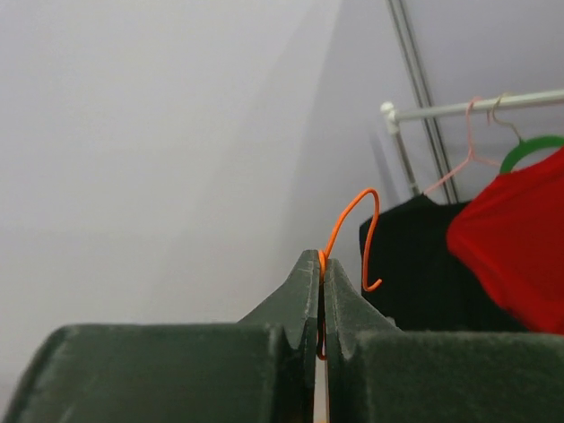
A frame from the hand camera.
1. What's the depth to pixel (391, 163)?
89.1 centimetres
2. What's the depth to pixel (73, 157)?
57.5 centimetres
3. What's the depth to pixel (6, 92)?
53.0 centimetres
